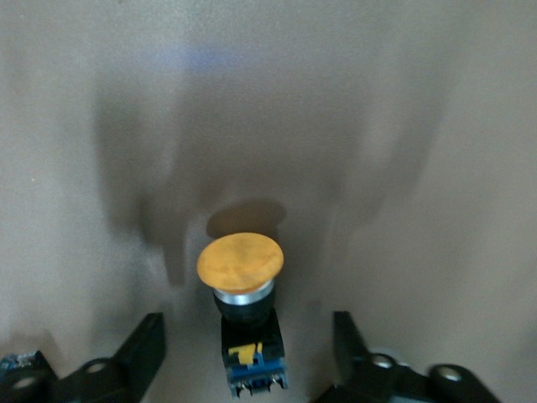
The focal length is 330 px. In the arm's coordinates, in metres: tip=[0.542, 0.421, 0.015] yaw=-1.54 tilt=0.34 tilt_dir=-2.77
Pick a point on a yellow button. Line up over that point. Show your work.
Yellow button: at (241, 267)
Spot straight below the gripper: (249, 321)
Gap right in the picture ~ -0.002 m
Gap up in the picture ~ 0.038 m
Picture right, in the arm's axes = (cos(yaw), sin(yaw)) = (cos(-1.54), sin(-1.54)) = (0.031, -1.000)
Picture up, in the arm's axes = (-sin(yaw), cos(yaw)) = (1.000, 0.031)
Move = gap right * picture right + gap up * picture up = -0.002 * (0.031, -1.000) + 0.038 * (1.000, 0.031) = (0.038, 0.003) m
Goal = tip + move = (0.542, 0.421) + (0.038, 0.003) = (0.580, 0.424) m
Length of the move = sqrt(0.038**2 + 0.003**2) = 0.038 m
Lined up to begin with (within 0.02 m)? 0.038 >= 0.02, so no
